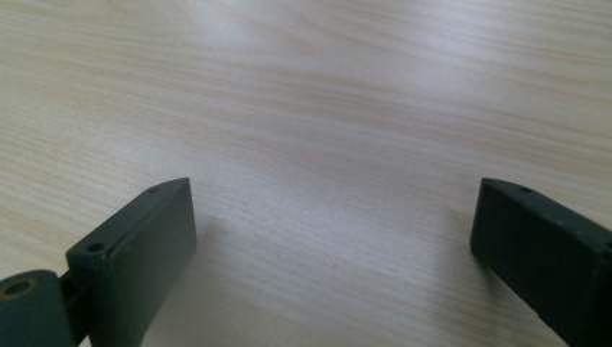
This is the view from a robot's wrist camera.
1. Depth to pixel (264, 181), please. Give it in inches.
About 4.3 inches.
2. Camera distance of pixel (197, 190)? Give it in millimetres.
108 millimetres or so.
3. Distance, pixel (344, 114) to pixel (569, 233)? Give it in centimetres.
I get 8.0 centimetres.
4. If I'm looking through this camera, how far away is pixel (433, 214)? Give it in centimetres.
10.4 centimetres, roughly.
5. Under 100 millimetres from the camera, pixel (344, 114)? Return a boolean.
false
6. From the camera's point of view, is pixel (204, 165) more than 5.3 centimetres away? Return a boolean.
true
